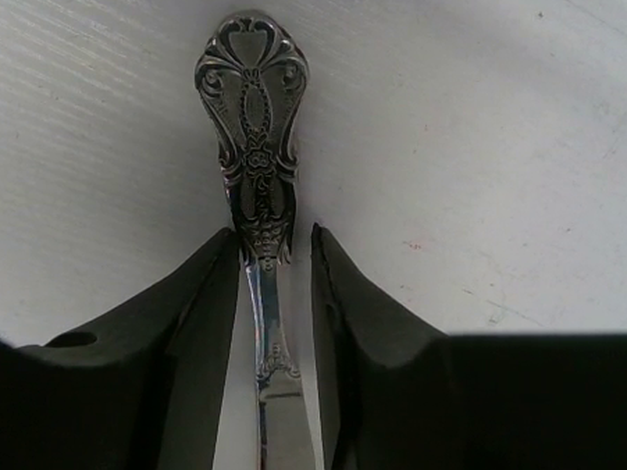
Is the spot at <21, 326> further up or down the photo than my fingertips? In the photo, the spot at <21, 326> appears further down.
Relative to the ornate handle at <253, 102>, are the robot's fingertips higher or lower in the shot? In the shot, the robot's fingertips appear lower than the ornate handle at <253, 102>.
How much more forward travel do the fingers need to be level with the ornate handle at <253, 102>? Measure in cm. Still 1.2 centimeters.
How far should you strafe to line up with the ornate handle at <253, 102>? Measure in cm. For the ornate handle at <253, 102>: 0.4 centimeters left.
